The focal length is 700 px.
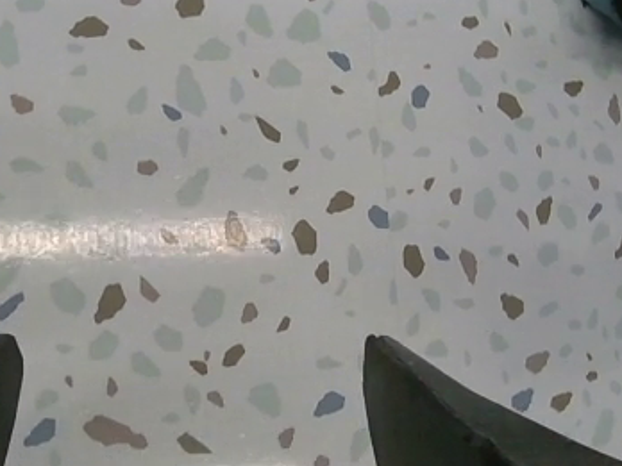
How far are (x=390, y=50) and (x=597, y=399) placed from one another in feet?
0.848

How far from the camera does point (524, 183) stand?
46.0 centimetres

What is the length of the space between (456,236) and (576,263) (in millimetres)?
99

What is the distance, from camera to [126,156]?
1.083 ft

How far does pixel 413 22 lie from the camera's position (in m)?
0.431

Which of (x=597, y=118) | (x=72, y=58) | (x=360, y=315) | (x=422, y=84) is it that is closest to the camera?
(x=72, y=58)

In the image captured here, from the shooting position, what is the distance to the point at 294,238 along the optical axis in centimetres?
37.1

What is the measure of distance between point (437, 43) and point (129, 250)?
9.19 inches

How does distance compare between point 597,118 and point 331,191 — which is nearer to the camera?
point 331,191

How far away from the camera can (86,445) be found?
0.304 metres

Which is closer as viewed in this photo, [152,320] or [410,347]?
[152,320]

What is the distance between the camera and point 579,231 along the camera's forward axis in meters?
0.479

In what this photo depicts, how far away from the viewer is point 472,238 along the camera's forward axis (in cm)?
43.2

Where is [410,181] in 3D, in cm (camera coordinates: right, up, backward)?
(5.6, 3.0, -41.4)

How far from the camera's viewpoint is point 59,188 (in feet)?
1.025

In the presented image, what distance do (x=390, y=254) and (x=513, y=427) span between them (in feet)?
0.991

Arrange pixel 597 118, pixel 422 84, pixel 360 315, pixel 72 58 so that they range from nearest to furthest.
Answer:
pixel 72 58 < pixel 360 315 < pixel 422 84 < pixel 597 118

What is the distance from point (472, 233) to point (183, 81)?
0.646 feet

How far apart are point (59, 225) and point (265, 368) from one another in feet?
0.409

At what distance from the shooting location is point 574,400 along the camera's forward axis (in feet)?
1.499

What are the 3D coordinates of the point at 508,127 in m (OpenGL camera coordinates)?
(0.123, 0.067, -0.458)

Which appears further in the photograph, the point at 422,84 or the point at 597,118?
the point at 597,118

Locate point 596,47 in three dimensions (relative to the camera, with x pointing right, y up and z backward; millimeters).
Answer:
(197, 130, -510)
